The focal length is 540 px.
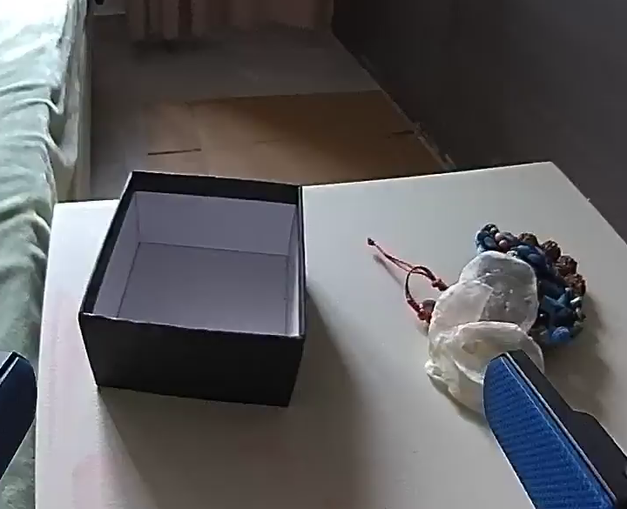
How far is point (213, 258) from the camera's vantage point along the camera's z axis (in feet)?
1.118

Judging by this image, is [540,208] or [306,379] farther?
[540,208]

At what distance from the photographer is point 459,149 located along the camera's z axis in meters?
1.208

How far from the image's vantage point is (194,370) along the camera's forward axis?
0.250 metres

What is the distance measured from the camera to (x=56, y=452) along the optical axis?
0.754ft

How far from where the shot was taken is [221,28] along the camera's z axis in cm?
161.2

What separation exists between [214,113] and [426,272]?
3.614 ft

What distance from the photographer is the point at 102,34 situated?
1.547 metres

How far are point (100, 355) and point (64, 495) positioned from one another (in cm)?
7.3

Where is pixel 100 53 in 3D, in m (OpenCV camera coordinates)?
(-0.672, -0.634, 1.521)

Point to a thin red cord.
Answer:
[409, 270]

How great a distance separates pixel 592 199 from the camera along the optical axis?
2.759 ft

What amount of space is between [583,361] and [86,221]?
0.349 m

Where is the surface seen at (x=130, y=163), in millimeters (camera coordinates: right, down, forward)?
(-410, -202, 1140)

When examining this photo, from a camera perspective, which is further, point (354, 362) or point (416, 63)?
point (416, 63)

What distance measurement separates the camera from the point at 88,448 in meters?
0.236

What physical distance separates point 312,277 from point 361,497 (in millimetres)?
149
